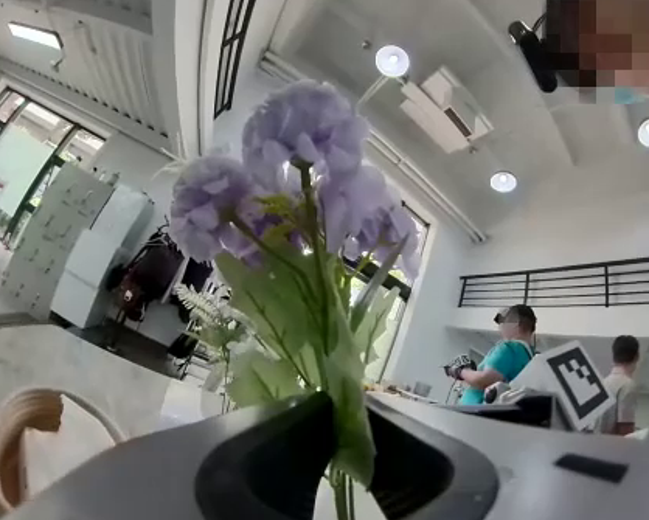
The spot at x=472, y=89 is how far from the camera, in feet?
Estimated at 11.5 feet.
How far do you reckon the spot at x=454, y=159 is from the spot at x=396, y=311, in feet?
It comes to 12.8 feet.
From the camera, how far is the spot at x=429, y=185, in feet?
The depth is 15.6 feet.
Which is closer: the spot at x=485, y=315, the spot at x=454, y=159?
Looks like the spot at x=485, y=315.
Depth of the spot at x=210, y=286 from the viewer, in feet?
I'd estimate 9.8 feet.
